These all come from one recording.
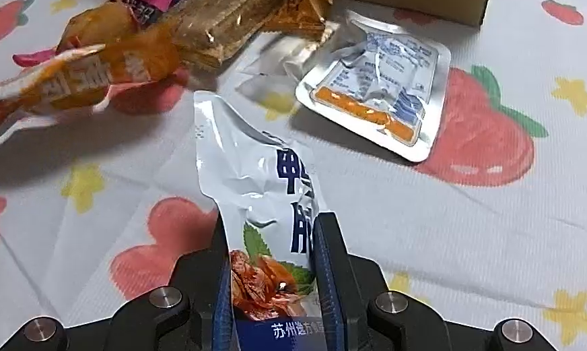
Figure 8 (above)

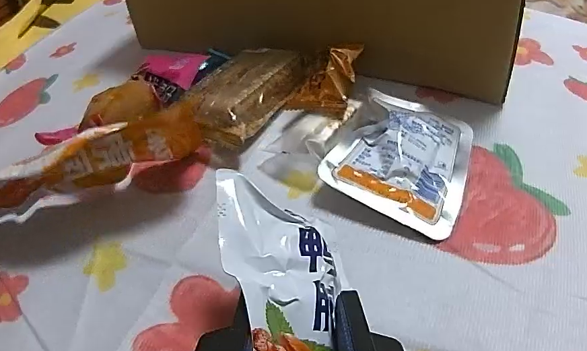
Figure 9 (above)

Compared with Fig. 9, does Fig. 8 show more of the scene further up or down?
down
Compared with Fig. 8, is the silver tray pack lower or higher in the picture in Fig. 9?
lower
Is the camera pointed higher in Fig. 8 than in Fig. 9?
no
